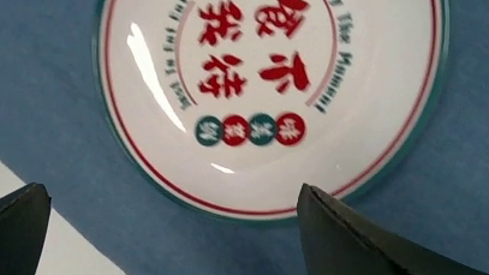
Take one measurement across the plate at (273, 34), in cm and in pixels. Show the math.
True size ≈ 19.6 cm
Opposite edges: (96, 53), (447, 18)
Size in the image = √((447 - 96)² + (53 - 18)²) = 353 px
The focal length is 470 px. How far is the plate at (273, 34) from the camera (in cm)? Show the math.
Distance from the camera = focal length · true size / size in the image = 470 · 19.6 / 353 = 26.1 cm
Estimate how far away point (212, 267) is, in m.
0.29
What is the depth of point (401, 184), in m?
0.24
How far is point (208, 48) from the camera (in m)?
0.28
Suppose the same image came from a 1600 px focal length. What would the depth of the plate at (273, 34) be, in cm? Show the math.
Distance from the camera = focal length · true size / size in the image = 1600 · 19.6 / 353 = 88.8 cm
